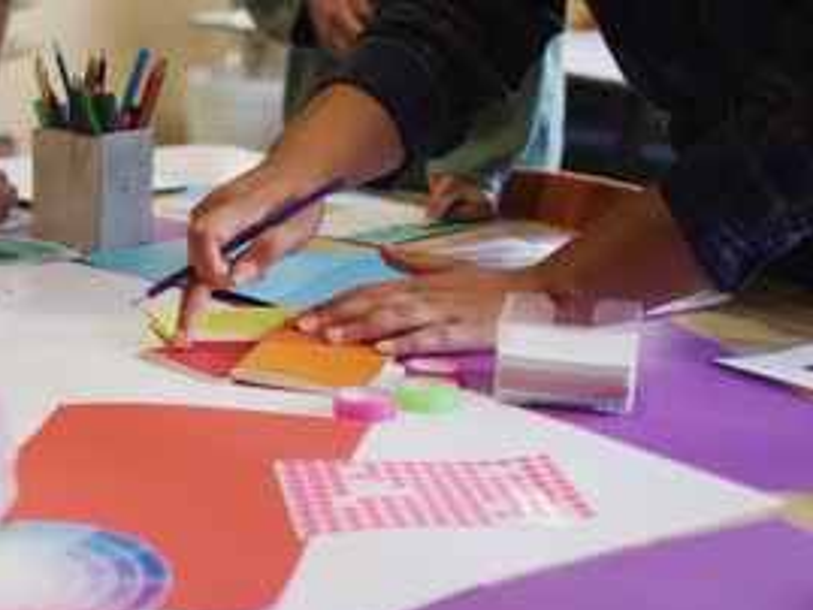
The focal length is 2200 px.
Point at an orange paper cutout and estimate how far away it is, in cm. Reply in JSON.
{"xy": [182, 490], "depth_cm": 122.7}
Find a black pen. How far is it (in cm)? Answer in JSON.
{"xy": [246, 237], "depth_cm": 153.5}
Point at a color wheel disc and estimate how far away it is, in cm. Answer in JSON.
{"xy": [10, 587], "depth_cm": 110.7}
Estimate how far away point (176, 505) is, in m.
1.21
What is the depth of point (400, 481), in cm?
124.3
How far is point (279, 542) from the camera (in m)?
1.17
